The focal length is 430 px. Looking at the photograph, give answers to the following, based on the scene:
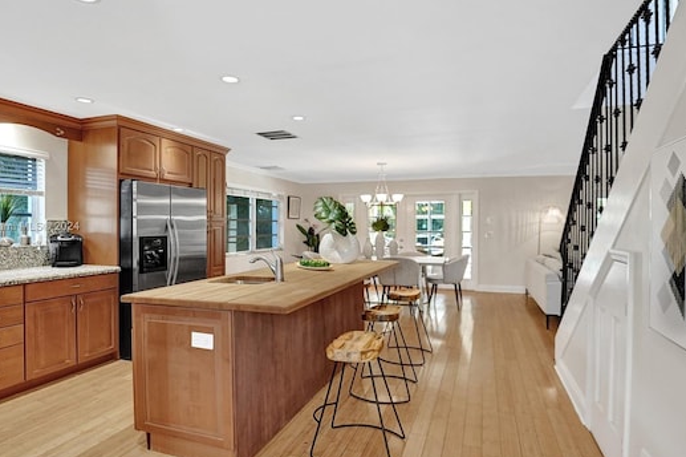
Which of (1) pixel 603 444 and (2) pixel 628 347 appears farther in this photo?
(1) pixel 603 444

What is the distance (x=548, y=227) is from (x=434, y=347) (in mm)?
4752

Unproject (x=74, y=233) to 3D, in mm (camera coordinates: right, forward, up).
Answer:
(-2703, 4329, -47)

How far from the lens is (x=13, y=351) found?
10.6ft

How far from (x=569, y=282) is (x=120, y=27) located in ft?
15.9

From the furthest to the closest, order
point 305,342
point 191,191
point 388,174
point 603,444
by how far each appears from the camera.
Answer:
point 388,174 → point 191,191 → point 305,342 → point 603,444

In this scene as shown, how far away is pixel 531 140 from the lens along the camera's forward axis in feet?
17.5

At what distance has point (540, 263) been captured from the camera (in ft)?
21.8

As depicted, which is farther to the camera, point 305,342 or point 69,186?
point 69,186

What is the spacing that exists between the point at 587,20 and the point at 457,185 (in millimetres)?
6626

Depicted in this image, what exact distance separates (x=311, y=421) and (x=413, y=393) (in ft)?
2.97

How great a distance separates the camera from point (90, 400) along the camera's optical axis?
320 cm

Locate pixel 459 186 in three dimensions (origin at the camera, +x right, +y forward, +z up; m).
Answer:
(2.35, 8.82, 0.84)

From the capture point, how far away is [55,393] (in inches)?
131

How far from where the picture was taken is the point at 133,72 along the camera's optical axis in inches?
118

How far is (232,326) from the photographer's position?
226cm

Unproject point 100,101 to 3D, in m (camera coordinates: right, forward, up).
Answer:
(-2.07, 3.67, 1.08)

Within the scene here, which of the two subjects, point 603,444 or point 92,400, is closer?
point 603,444

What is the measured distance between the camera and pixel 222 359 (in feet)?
7.47

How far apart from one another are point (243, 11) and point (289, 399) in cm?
235

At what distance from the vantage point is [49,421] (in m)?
2.85

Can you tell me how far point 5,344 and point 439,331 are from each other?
171 inches

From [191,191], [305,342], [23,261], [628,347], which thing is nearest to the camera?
[628,347]
